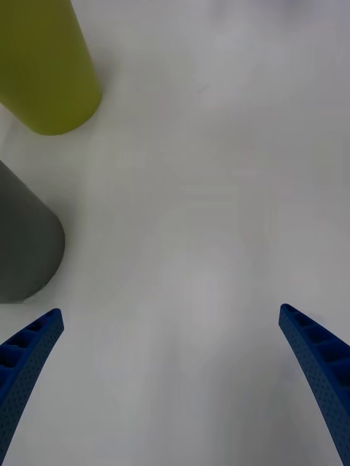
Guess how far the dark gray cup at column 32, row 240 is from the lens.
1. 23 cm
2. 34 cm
2

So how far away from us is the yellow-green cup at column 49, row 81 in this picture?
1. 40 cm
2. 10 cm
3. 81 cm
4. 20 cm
1

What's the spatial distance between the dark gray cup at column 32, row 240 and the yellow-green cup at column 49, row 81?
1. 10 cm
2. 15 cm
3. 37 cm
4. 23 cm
4

